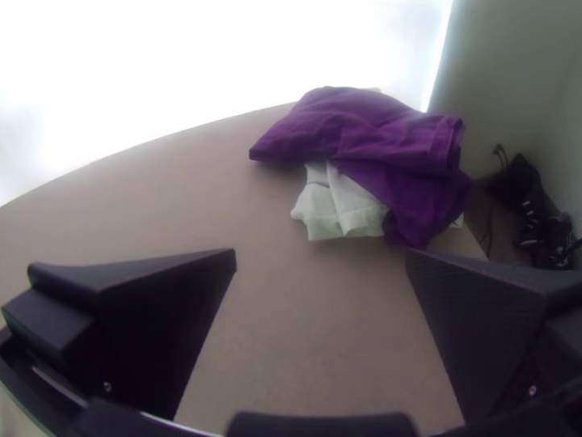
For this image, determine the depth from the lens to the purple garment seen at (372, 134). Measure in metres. ~0.30 metres.
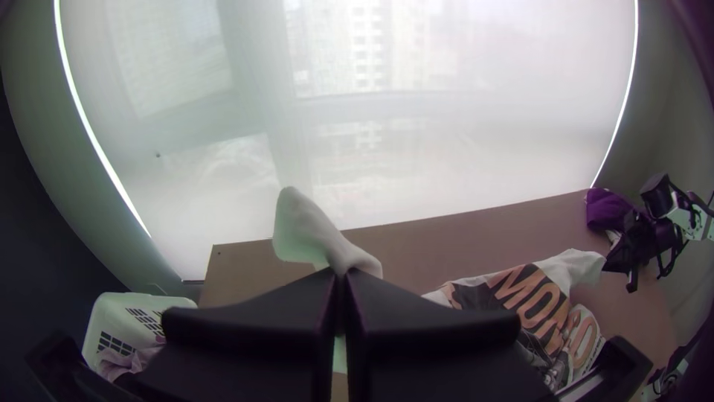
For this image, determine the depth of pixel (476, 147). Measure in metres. ~0.62 metres.
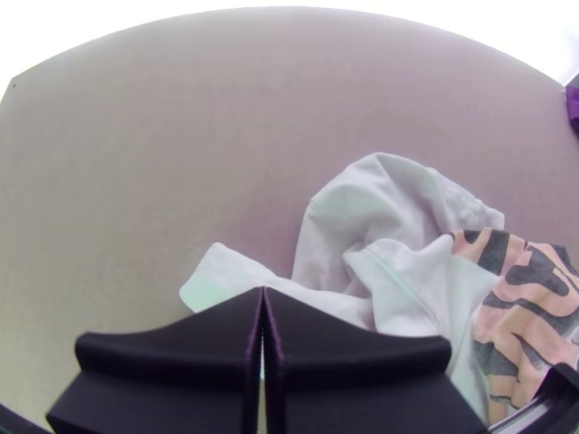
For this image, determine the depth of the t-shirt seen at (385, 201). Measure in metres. ~0.16 metres.
